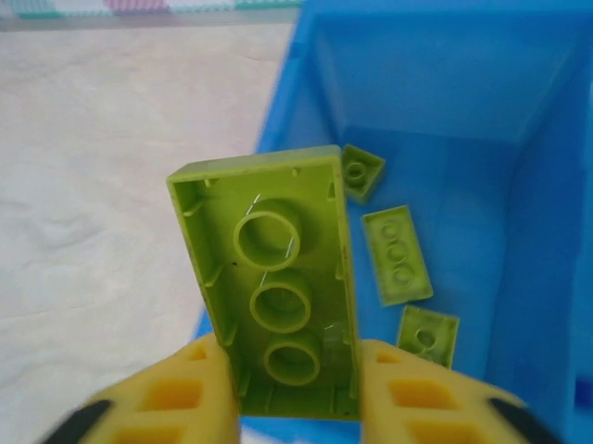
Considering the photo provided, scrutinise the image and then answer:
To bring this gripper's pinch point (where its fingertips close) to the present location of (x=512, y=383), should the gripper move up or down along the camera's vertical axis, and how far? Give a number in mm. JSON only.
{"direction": "down", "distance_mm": 40}

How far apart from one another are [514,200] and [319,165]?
0.21 metres

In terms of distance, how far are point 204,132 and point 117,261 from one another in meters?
0.14

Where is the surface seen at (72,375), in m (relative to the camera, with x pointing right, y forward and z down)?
(-0.180, 0.296, 0.125)

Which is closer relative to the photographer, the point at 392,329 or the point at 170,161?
the point at 392,329

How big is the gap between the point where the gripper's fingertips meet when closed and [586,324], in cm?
10.5

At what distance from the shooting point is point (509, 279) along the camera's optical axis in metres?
0.21

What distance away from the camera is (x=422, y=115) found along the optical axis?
256 mm

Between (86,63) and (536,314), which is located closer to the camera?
(536,314)

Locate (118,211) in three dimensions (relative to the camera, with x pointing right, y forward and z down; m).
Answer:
(-0.161, 0.336, -0.011)

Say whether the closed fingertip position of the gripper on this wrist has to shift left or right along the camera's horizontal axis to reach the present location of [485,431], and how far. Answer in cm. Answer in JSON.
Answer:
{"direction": "right", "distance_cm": 2.7}

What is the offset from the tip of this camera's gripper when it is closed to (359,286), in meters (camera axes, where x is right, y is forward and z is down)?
(0.046, 0.162, 0.009)

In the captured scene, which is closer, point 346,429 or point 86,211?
point 346,429

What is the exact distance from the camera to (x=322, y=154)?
6.7 centimetres

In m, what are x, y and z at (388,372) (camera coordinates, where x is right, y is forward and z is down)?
(0.019, 0.072, 0.030)

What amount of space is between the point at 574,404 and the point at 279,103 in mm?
173

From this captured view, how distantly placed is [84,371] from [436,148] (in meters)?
0.33

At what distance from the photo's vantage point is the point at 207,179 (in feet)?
0.23

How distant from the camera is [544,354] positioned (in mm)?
142

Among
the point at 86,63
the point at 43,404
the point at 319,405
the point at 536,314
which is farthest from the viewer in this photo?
the point at 86,63

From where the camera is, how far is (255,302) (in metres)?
0.08

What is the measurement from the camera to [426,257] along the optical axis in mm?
250

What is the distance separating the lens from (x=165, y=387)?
70 mm

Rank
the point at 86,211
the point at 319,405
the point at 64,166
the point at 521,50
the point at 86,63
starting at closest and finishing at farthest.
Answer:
1. the point at 319,405
2. the point at 521,50
3. the point at 86,211
4. the point at 64,166
5. the point at 86,63

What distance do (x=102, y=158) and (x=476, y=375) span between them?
36.9 cm

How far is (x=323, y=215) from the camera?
73 mm

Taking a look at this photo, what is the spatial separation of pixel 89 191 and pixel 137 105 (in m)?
0.10
